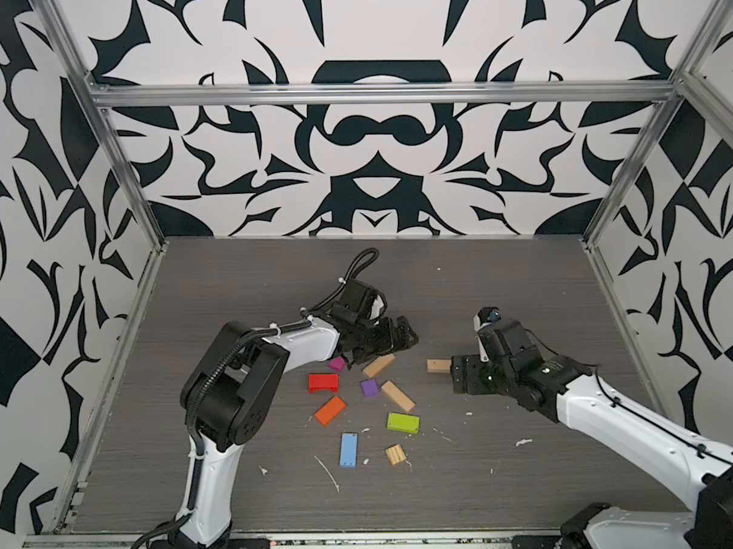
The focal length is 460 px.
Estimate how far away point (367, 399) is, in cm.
94.3
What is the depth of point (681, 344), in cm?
94.6
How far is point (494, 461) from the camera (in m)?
0.86
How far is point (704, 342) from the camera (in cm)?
88.3
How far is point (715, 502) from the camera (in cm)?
41.3
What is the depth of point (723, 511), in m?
0.41
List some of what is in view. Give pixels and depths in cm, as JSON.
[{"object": "small natural wood block", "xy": [396, 454], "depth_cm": 86.0}, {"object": "lime green block", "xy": [398, 422], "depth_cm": 90.0}, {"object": "orange rectangular block", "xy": [335, 405], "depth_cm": 92.2}]
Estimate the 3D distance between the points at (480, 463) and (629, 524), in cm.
28.4
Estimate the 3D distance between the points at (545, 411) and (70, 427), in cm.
87.9
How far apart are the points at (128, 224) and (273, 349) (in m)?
0.79
